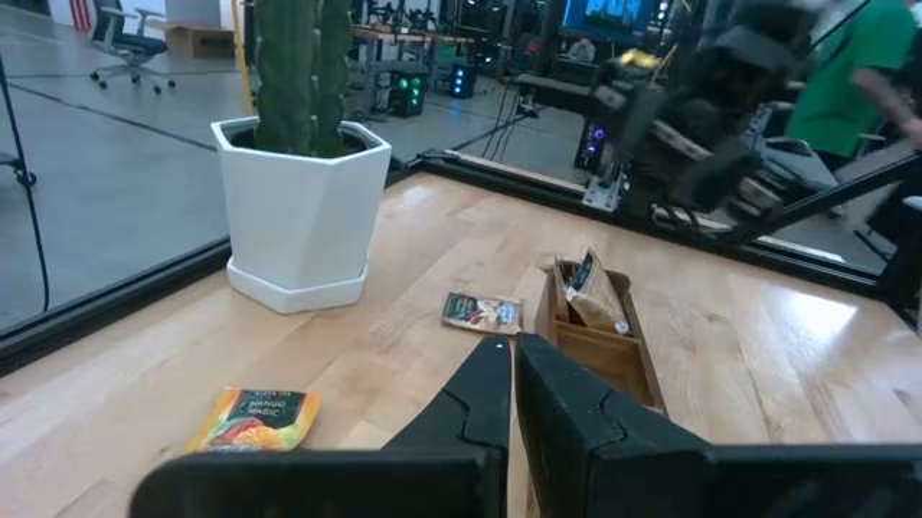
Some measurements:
Determine the axial distance between the fingertips and the small packet at (479, 314).
30.5 centimeters
